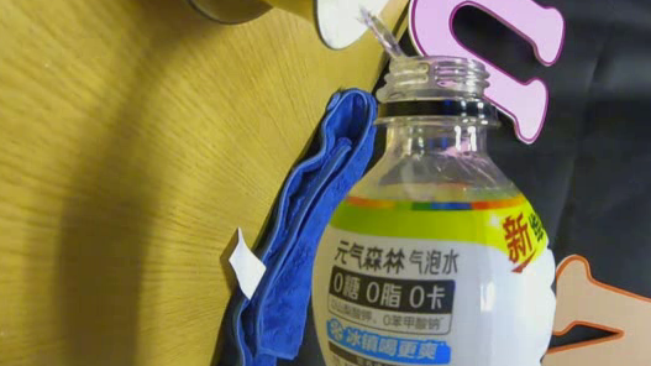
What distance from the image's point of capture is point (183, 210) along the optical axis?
224 mm

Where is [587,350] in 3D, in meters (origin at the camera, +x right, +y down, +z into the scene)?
(0.400, 0.302, 0.476)

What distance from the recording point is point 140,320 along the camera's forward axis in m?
0.203

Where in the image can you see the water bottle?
[434,306]

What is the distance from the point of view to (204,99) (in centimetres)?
20.0

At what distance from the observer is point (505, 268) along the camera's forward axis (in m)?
0.069

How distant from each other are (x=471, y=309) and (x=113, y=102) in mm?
143

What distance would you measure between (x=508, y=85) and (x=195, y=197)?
58.0cm

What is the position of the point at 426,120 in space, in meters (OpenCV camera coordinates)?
(0.023, -0.017, 0.091)

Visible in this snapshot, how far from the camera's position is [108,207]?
155 millimetres

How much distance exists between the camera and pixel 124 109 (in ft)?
0.468

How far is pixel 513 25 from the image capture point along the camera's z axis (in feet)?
2.042

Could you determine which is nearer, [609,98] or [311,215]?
[311,215]

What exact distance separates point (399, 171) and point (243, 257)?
0.822ft

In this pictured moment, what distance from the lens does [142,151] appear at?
16.7 centimetres

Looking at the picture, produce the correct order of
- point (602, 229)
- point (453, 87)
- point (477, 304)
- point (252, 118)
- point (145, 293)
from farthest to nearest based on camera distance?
point (602, 229) → point (252, 118) → point (145, 293) → point (453, 87) → point (477, 304)

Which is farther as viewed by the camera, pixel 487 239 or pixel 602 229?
pixel 602 229

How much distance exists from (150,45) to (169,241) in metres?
0.126
